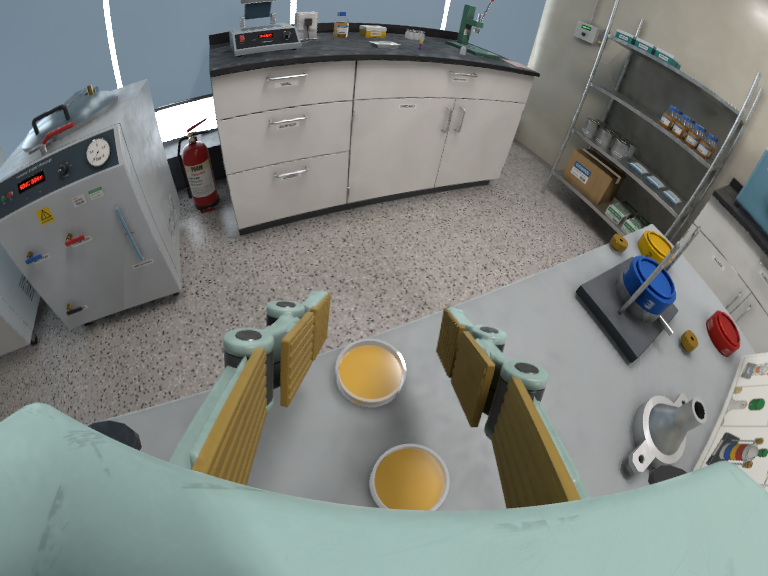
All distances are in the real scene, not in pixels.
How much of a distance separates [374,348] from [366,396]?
0.142 ft

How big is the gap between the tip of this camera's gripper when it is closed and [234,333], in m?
0.10

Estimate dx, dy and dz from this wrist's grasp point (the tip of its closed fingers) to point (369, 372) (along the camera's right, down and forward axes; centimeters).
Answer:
(-1.2, 3.9, 5.9)

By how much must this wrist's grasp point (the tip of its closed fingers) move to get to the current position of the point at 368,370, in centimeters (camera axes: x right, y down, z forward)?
(-1.3, 3.8, 6.0)

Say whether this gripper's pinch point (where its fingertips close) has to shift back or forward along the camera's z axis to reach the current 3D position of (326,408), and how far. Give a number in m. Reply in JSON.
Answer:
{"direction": "forward", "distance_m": 0.042}

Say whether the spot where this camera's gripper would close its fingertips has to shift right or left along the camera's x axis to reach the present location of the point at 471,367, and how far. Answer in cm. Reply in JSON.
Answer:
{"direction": "right", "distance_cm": 4.0}

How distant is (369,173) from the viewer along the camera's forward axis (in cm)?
153.0

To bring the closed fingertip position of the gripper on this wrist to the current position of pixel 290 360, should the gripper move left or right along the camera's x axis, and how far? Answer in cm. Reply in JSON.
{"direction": "left", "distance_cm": 3.9}

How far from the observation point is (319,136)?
4.133 ft

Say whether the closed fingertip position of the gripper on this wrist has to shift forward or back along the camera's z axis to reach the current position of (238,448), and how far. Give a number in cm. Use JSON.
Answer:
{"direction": "back", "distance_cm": 12.1}

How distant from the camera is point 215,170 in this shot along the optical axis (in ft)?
5.81

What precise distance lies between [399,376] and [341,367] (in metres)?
0.05

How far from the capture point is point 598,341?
30.9cm

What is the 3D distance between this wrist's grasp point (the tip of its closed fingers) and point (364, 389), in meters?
0.07

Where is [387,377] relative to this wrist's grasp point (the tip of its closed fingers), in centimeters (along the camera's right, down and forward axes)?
(0.2, 4.3, 5.8)

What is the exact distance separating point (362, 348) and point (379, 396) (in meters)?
0.04

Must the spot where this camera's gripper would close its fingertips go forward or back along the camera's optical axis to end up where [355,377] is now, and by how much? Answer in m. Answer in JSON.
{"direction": "forward", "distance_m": 0.055}

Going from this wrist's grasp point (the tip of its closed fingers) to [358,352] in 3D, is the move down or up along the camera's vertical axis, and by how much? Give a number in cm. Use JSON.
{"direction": "down", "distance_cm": 2.5}

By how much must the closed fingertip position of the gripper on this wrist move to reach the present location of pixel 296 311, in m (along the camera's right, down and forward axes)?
(-0.046, -0.016, -0.032)

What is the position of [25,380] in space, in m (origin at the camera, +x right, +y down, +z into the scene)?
(-1.665, 0.430, 0.834)
